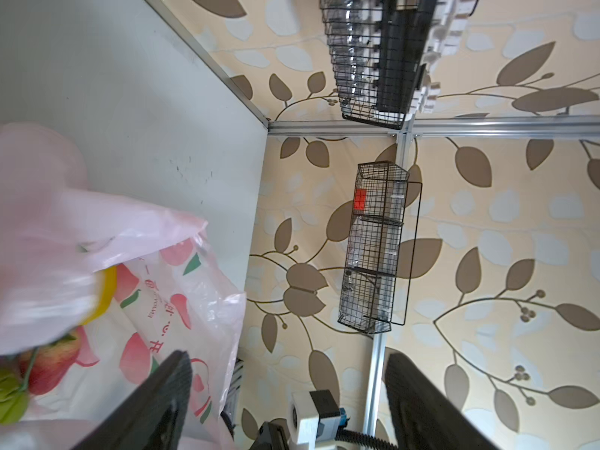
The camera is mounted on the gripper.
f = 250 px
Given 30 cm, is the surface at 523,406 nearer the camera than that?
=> No
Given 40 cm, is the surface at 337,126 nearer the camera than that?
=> No
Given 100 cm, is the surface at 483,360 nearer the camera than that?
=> Yes
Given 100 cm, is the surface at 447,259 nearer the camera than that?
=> Yes
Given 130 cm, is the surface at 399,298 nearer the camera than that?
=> Yes
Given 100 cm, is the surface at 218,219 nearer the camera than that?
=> Yes
